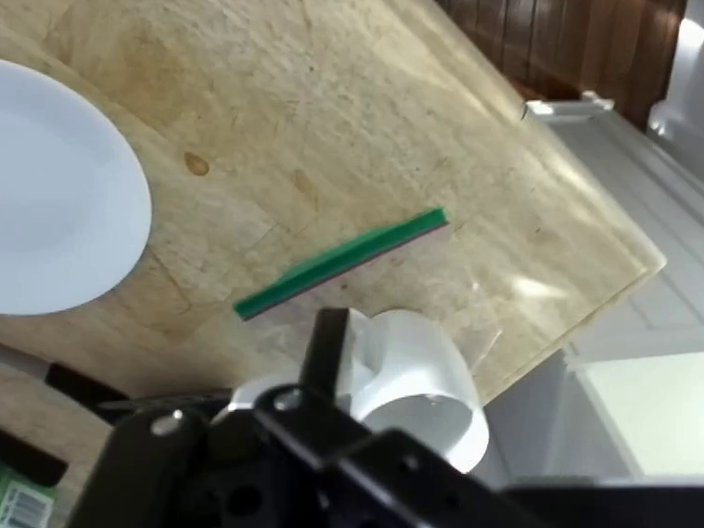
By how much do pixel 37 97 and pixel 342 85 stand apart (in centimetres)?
17.5

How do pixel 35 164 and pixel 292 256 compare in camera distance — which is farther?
pixel 292 256

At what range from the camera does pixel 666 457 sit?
693mm

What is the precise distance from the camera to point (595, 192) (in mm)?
481

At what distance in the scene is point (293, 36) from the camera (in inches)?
15.94

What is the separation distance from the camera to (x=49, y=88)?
1.292ft

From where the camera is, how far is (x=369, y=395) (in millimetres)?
443

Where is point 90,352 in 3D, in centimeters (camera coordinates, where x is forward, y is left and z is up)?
(52.1, 19.2, -6.5)

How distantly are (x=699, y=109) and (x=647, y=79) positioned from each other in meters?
0.160

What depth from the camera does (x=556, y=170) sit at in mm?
469

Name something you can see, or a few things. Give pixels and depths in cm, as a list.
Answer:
- green-edged plastic bag (346, 263): 50.0 cm

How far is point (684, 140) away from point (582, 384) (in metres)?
0.990

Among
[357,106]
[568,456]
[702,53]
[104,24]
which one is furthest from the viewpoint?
[702,53]

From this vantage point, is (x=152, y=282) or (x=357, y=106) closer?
(x=357, y=106)

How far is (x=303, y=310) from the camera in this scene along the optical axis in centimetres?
52.2

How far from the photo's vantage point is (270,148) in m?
0.443

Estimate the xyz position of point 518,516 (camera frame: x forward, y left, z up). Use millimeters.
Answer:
(79, -19, -29)

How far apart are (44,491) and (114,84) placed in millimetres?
361
